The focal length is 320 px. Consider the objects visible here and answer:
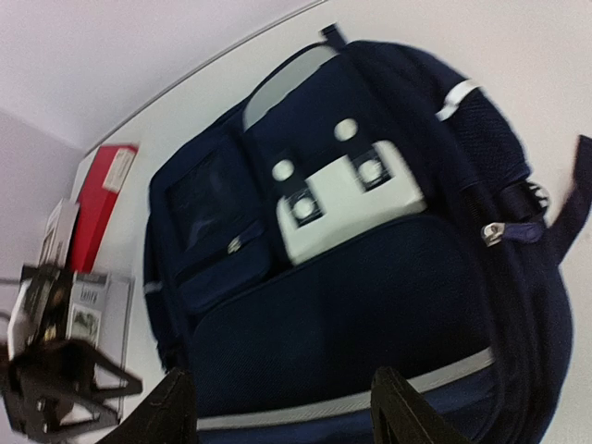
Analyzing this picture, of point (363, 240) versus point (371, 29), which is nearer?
point (363, 240)

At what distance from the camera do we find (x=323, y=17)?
409 millimetres

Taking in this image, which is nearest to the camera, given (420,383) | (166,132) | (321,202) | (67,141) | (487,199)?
(420,383)

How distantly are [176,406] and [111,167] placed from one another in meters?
0.618

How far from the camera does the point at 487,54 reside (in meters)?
0.262

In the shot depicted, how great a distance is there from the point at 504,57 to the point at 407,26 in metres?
0.130

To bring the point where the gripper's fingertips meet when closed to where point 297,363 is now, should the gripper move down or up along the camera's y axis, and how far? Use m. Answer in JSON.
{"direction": "down", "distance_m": 0.046}

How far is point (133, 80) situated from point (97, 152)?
0.211 m

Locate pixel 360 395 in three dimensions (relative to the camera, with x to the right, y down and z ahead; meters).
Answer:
(0.043, 0.106, 0.173)

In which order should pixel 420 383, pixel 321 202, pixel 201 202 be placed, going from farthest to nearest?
pixel 201 202 → pixel 321 202 → pixel 420 383

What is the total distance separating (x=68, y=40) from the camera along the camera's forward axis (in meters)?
0.454

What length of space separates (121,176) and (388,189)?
517 millimetres

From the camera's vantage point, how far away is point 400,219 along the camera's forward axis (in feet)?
0.663

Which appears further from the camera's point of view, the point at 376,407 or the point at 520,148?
the point at 520,148

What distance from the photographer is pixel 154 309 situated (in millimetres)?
333

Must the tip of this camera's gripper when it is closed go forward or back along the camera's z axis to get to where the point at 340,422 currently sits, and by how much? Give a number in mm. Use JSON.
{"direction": "forward", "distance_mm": 76}

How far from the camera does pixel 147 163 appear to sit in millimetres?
523

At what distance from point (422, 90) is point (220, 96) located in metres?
0.336

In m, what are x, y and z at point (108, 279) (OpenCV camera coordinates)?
(-0.262, 0.083, 0.408)

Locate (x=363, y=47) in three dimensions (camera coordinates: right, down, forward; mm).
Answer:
(69, -164, 263)

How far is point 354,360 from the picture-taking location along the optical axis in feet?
0.612

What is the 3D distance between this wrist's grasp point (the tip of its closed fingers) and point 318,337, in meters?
0.116

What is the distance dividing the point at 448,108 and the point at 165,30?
523mm

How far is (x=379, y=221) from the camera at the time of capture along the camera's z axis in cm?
21.3

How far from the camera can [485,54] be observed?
26.4 centimetres

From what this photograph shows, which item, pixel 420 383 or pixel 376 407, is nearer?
pixel 376 407

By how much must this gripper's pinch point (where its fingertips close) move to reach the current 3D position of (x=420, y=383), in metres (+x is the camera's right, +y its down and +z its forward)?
(0.074, 0.043, 0.066)
